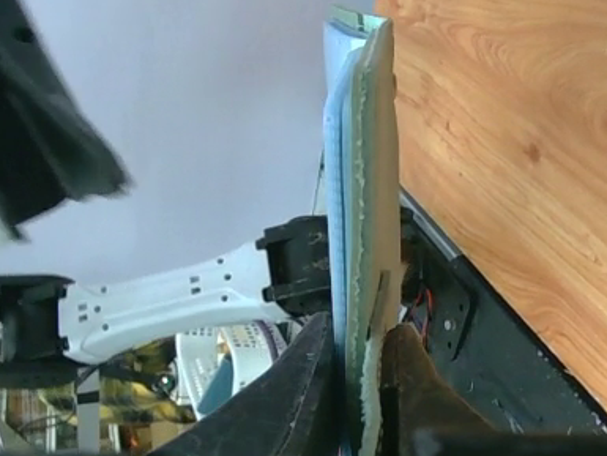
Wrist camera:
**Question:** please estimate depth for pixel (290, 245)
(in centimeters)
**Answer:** It's about 58.1 cm away.

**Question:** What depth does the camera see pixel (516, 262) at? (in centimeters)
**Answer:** 50.4 cm or so.

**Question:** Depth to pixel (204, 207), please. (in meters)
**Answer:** That's 0.892 m.

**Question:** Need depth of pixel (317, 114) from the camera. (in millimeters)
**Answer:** Roughly 863 mm from the viewpoint.

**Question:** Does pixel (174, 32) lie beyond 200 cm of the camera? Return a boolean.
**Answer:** false

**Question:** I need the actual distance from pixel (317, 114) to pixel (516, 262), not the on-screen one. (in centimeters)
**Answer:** Estimated: 42.2 cm.

